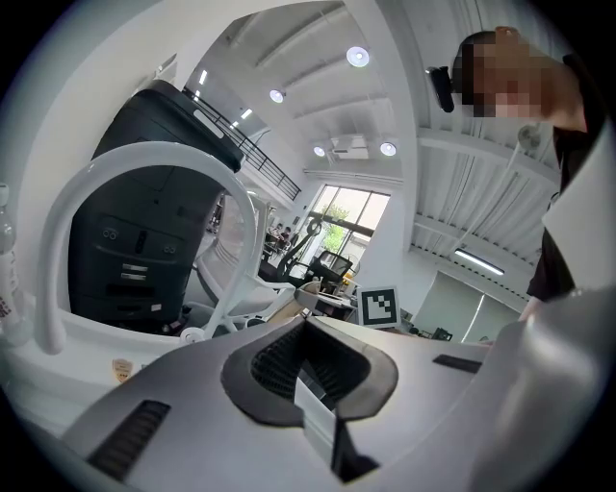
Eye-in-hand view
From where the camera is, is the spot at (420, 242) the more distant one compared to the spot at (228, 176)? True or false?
true

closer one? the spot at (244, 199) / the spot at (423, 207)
the spot at (244, 199)

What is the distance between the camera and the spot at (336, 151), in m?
4.45m

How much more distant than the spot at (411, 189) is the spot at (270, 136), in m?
3.15m

